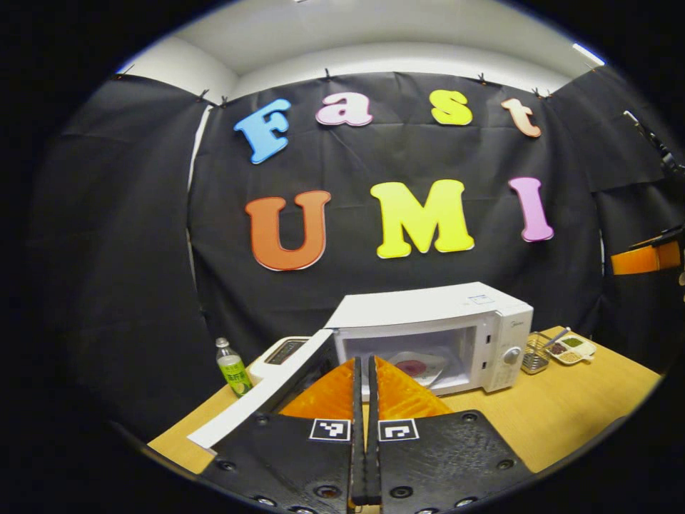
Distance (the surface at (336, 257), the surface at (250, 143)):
61cm
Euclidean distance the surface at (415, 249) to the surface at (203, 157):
93cm
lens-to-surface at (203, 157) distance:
73cm
